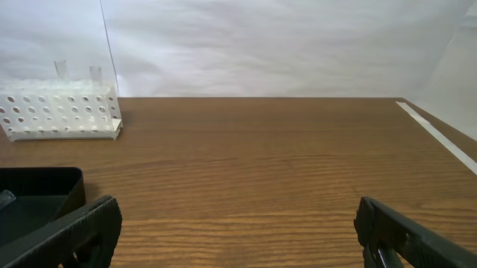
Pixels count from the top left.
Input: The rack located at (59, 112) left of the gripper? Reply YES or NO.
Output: YES
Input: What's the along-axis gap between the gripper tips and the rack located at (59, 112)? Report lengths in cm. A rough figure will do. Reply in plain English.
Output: It's 28 cm.
